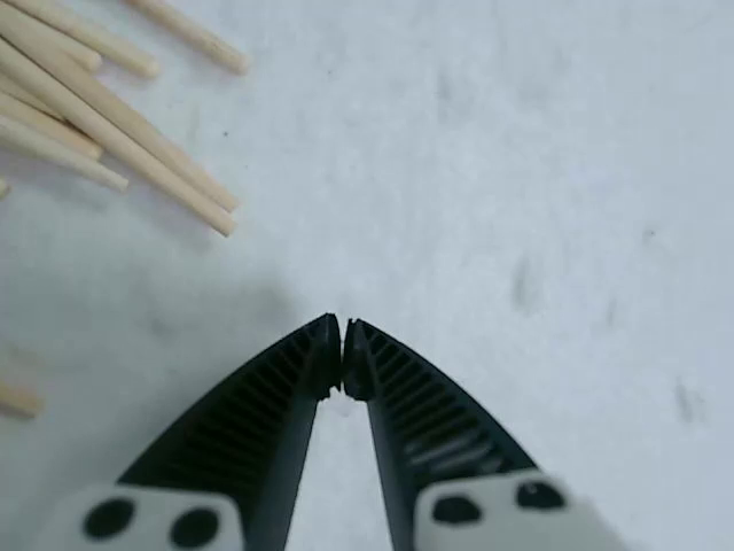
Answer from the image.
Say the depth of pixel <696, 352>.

Close to 222 mm.

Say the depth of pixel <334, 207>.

Close to 173 mm.

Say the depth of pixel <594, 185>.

Close to 209 mm.

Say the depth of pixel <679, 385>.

Close to 218 mm.

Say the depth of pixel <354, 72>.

Close to 178 mm.

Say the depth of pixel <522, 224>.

Close to 197 mm.

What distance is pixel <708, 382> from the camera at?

223 mm or so.

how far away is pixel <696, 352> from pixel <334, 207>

About 169 mm apart.

